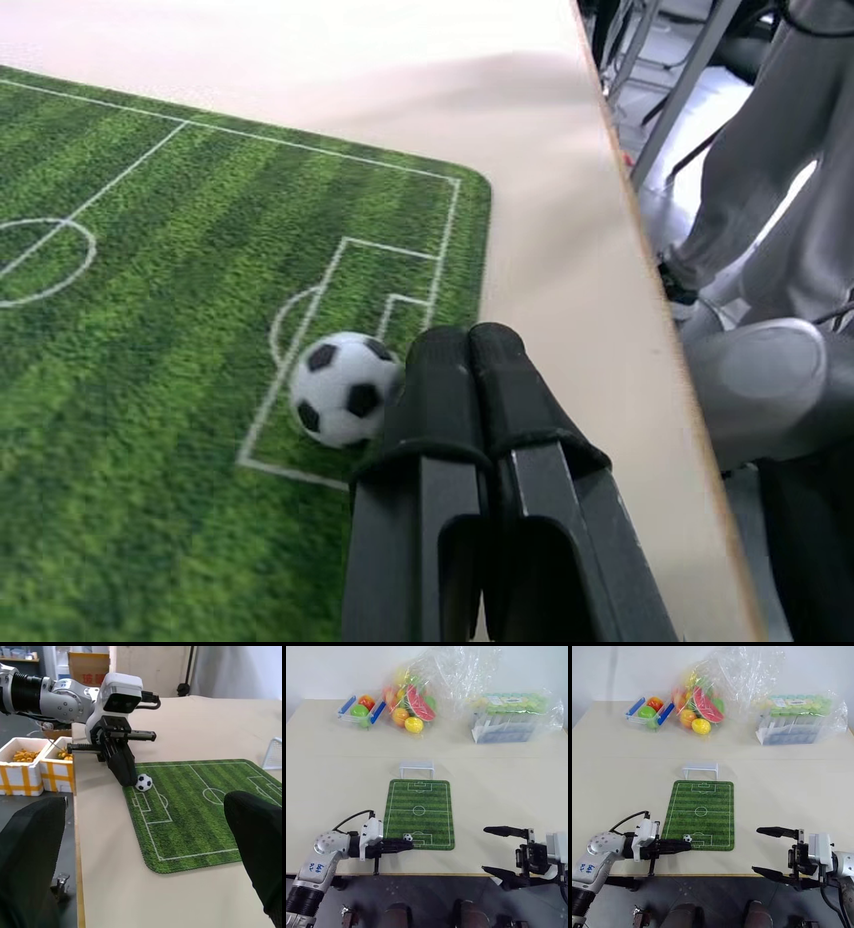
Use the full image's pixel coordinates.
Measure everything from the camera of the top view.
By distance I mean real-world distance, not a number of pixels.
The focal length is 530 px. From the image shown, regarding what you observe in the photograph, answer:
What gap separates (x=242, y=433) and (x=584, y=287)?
0.104m

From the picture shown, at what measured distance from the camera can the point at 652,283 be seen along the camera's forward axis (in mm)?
164

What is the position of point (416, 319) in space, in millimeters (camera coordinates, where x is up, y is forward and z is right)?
(1, 137, -3)

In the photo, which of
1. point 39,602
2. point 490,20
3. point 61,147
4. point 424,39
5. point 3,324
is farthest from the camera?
point 490,20

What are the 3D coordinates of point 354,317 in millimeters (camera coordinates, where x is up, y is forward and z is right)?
(1, 134, -18)

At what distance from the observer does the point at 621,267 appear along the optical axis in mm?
167

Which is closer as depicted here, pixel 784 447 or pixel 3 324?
pixel 3 324

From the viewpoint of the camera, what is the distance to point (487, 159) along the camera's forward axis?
209mm

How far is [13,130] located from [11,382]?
0.411ft

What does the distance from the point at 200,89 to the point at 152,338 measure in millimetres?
151

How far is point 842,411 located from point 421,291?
0.982ft

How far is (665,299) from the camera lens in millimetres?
158

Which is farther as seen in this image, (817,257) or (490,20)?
(817,257)

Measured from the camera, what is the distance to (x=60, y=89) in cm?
20.7

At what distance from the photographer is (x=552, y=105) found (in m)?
0.260

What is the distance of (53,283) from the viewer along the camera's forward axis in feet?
0.426

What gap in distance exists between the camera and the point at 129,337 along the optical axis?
0.394ft

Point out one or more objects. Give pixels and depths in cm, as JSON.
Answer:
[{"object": "ball", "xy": [344, 386], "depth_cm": 9.8}]
